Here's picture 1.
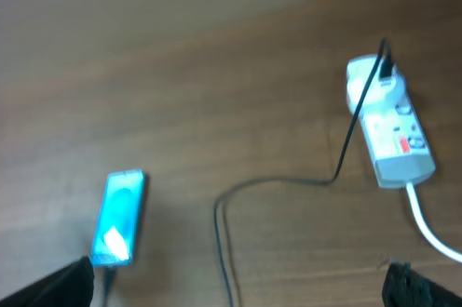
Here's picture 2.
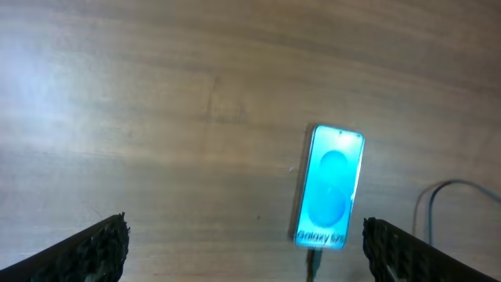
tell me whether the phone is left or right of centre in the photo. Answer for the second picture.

right

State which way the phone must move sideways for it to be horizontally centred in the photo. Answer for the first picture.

right

